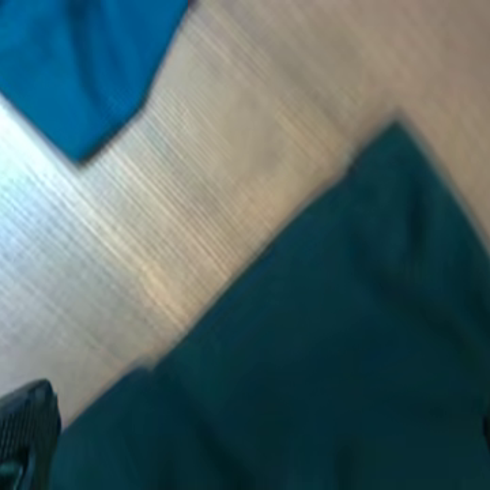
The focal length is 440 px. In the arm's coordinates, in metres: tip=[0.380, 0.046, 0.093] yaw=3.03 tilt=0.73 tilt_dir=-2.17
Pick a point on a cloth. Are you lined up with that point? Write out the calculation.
Cloth: pixel (67, 53)
Spot straight below the gripper: (178, 362)
Error right in the image ≈ -0.055 m
Error up in the image ≈ 0.126 m
Image right, in the arm's axes = (cos(yaw), sin(yaw)) = (cos(3.03), sin(3.03)) = (-0.994, 0.111)
Image up, in the arm's axes = (-sin(yaw), cos(yaw)) = (-0.111, -0.994)
Move = error right * image right + error up * image up = -0.055 * (-0.994, 0.111) + 0.126 * (-0.111, -0.994) = (0.041, -0.131) m
Goal = tip + move = (0.380, 0.046) + (0.041, -0.131) = (0.421, -0.085) m
Length of the move = sqrt(0.041^2 + (-0.131)^2) = 0.137 m
Lined up (within 0.02 m)? 0.137 >= 0.02, so no
